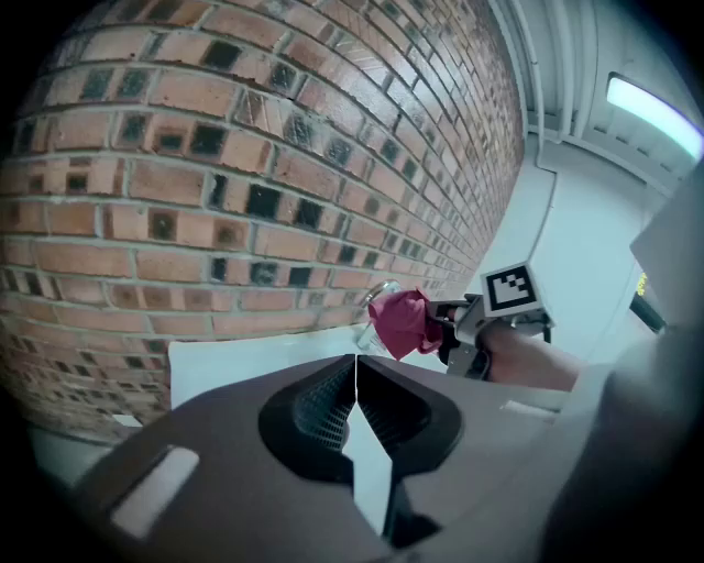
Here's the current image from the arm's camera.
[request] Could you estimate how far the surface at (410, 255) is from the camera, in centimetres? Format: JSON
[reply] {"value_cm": 51.8}
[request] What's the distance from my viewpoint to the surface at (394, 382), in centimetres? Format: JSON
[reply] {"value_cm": 7.2}
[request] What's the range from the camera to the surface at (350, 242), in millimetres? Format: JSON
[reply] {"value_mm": 353}
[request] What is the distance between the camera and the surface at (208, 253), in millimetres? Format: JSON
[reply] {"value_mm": 203}
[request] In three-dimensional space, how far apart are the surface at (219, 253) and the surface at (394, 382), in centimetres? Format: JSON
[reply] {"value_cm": 28.1}
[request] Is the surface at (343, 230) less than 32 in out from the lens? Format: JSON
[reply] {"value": true}
